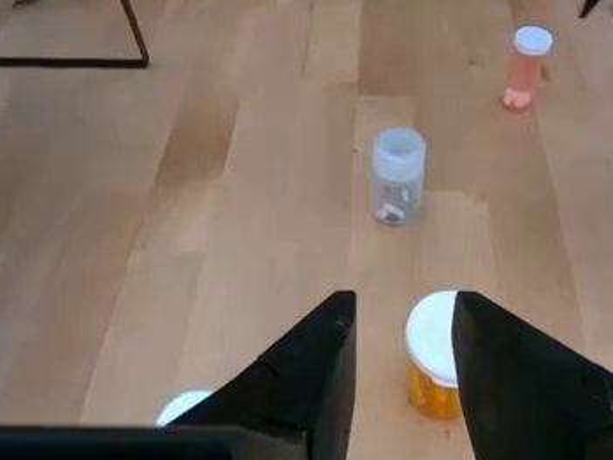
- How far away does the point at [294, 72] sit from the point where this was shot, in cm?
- 49 cm
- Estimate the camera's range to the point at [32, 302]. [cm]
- 37 cm
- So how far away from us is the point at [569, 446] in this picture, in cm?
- 6 cm
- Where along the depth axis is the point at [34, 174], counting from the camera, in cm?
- 44 cm
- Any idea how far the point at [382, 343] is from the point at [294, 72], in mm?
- 262 mm
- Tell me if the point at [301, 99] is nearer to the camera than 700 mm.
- yes
